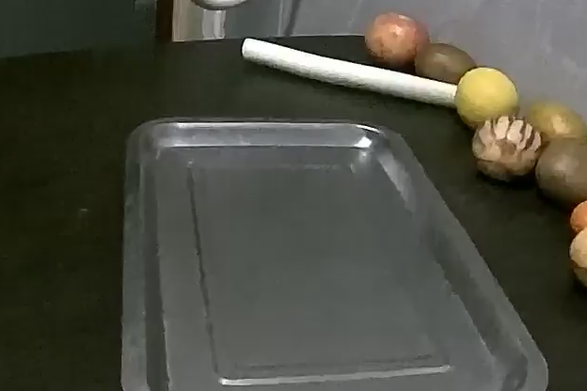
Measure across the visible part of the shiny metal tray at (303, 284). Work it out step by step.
True size ~ 20.7 cm
Edge pixels: (123, 279), (496, 282)
Size in pixels = sqrt((496 - 123)**2 + (282 - 279)**2) = 373 px
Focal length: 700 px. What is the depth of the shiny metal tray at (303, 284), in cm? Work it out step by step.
Depth = focal length * true size / size in pixels = 700 * 20.7 / 373 = 38.8 cm
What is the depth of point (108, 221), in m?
0.43
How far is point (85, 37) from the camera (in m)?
1.27
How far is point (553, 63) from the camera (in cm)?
56.2
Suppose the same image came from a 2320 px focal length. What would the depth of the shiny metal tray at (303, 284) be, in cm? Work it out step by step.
Depth = focal length * true size / size in pixels = 2320 * 20.7 / 373 = 128.8 cm
